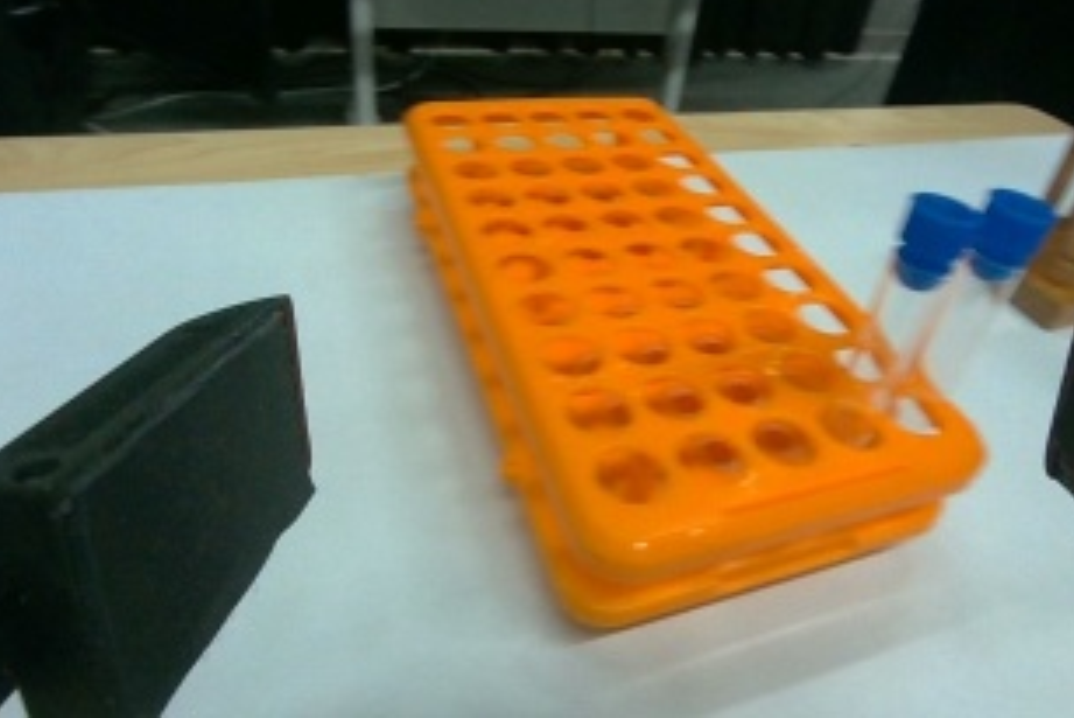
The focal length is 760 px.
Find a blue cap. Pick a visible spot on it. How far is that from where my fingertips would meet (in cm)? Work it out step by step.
Where the fingertips would meet: at (670, 349), depth ≈ 11.4 cm
Blue cap: at (1019, 218), depth ≈ 17.9 cm
Forward = object depth - fingertip depth = 17.9 - 11.4 = 6.5 cm
Right of the fingertips ≈ 8.8 cm
Down from the fingertips ≈ -2.6 cm
Straight-line distance = √(forward² + right² + down²) = √(6.5² + 8.8² + (-2.6)²) = 11.2 cm
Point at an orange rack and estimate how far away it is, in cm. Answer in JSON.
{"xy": [711, 471], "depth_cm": 19.4}
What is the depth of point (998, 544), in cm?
24.8
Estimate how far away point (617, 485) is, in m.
0.19
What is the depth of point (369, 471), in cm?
23.6
